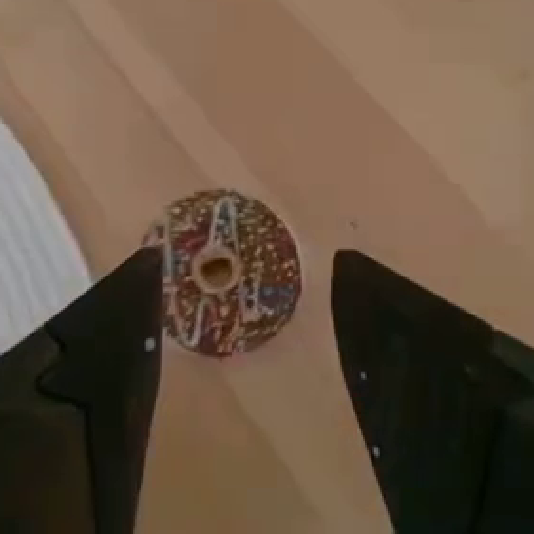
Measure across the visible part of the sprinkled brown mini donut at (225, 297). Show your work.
True span ≈ 4.7 cm
Edges: (207, 191), (247, 350)
Span in pixels = √((247 − 207)² + (350 − 191)²) = 164 px
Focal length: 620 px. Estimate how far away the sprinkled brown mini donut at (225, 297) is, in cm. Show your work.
Distance = focal length × true span / span in pixels = 620 × 4.7 / 164 = 17.8 cm
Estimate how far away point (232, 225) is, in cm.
17.9
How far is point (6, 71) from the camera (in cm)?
21.7
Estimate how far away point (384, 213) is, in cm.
19.1
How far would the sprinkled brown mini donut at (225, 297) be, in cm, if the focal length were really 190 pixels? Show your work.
Distance = focal length × true span / span in pixels = 190 × 4.7 / 164 = 5.4 cm
